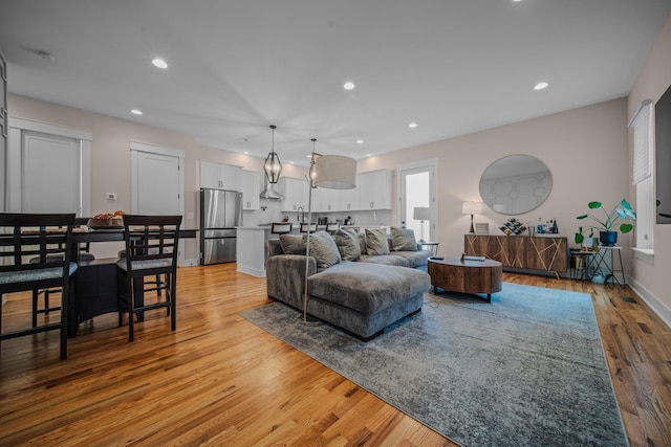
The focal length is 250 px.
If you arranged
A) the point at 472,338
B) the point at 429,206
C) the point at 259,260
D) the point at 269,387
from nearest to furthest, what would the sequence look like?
the point at 269,387, the point at 472,338, the point at 259,260, the point at 429,206

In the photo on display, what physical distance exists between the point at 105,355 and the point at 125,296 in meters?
0.65

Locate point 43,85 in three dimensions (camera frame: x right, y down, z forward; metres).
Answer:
(-4.01, -1.90, 3.45)

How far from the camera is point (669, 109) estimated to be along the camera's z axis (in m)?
1.99

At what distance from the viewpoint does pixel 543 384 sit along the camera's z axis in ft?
4.78

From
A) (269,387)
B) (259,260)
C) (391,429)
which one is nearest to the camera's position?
(391,429)

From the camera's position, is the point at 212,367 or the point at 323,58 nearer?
the point at 212,367

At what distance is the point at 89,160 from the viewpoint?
13.9 feet

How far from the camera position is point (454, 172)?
17.9ft

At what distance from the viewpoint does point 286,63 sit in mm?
2971

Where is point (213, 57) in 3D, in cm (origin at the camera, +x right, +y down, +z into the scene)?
(-139, -190, 286)

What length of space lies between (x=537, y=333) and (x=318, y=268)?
1998 millimetres

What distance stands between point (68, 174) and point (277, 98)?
3627mm

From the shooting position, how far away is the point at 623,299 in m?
3.01

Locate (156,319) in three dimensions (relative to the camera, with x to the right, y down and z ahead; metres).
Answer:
(-1.74, 0.94, 2.45)

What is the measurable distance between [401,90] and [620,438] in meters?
3.79

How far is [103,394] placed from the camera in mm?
1385

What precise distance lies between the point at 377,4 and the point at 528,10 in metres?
1.35

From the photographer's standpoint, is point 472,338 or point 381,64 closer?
point 472,338

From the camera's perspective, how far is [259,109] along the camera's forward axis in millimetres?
4137

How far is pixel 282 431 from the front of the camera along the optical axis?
1.14 metres

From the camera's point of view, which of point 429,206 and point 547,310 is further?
point 429,206

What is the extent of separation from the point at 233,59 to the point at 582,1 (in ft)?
11.1
